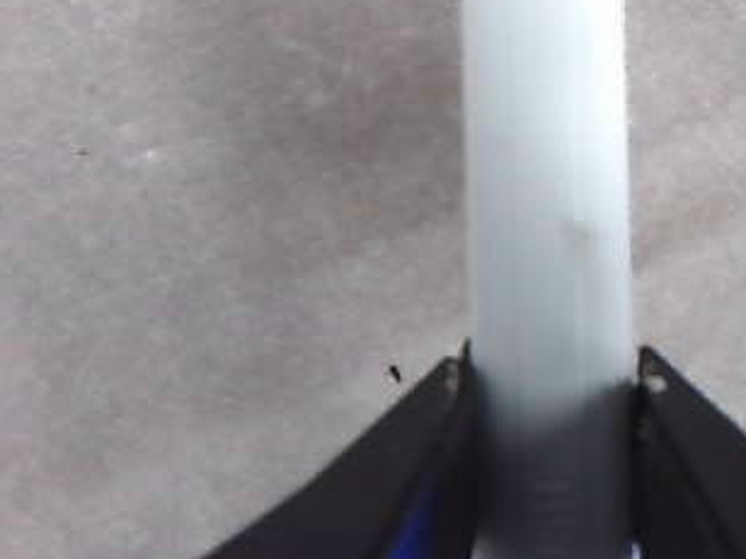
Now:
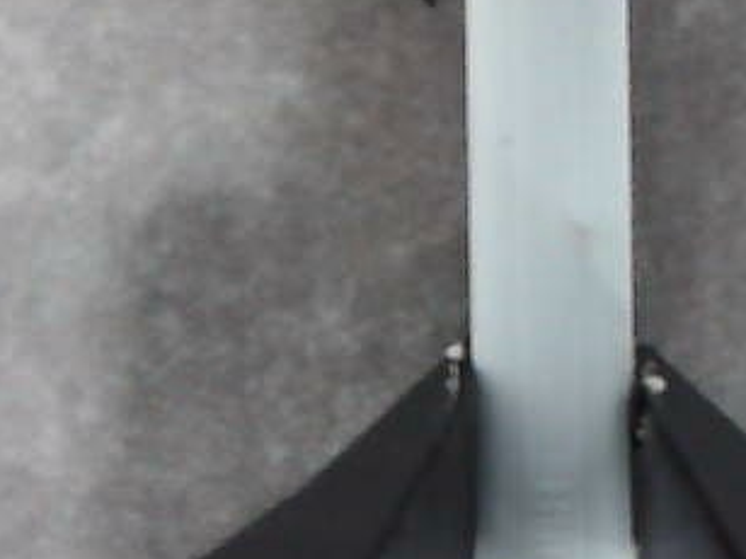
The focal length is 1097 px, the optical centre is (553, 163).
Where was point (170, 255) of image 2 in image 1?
[384, 108]
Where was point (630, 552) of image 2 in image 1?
moved
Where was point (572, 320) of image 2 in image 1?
moved
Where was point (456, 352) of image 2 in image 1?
on the gripper
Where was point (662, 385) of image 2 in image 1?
on the gripper
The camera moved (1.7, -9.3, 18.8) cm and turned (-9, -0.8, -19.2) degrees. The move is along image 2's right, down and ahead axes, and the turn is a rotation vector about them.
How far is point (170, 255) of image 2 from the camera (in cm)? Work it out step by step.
Same point in image 1: (384, 108)
Lens distortion: small
With the camera's turn undone = (384, 108) rotated by (9, 0.8, 19.2) degrees = (453, -116)
Disparity in y = -116 − 255 = -371 px
Pixels from centre = -116 − 163 = -279 px
Depth = (focal length × move down − pixels from centre × move ahead) / disparity = (1097 × (-9.3) − (-279) × 18.8) / (-371) = (-10202.1 − (-5245.2)) / (-371) = -4956.9 / (-371) = 13.4 cm
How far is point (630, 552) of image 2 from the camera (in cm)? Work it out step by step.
Same point in image 1: it moved, so can't triangulate
Estimated depth ≈ 12.0 cm
